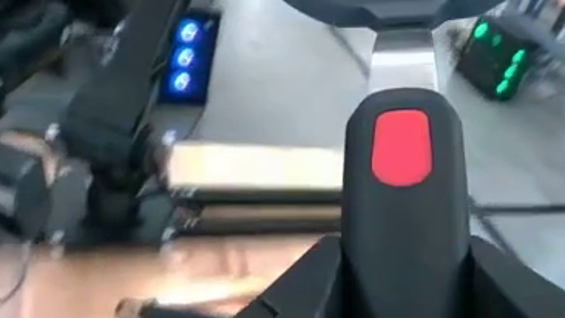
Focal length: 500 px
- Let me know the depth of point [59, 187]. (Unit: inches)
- Around 23.7 inches
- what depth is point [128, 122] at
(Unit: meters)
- Around 0.502 meters
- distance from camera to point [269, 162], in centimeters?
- Around 76.9 centimeters
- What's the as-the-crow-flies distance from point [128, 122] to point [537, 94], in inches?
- Around 156.0 inches
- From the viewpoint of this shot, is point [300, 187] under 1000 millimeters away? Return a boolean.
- True
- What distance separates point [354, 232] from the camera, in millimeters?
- Around 93 millimeters
